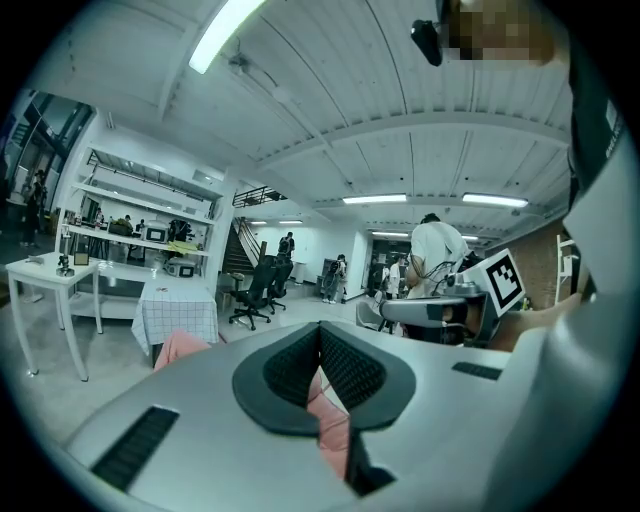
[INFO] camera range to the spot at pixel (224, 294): 217.8 cm
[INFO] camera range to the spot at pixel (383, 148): 179.5 cm
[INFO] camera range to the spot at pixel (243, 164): 233.9 cm
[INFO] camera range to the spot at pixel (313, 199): 400.6 cm
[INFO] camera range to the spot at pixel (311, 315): 299.4 cm
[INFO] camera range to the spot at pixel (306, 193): 371.5 cm
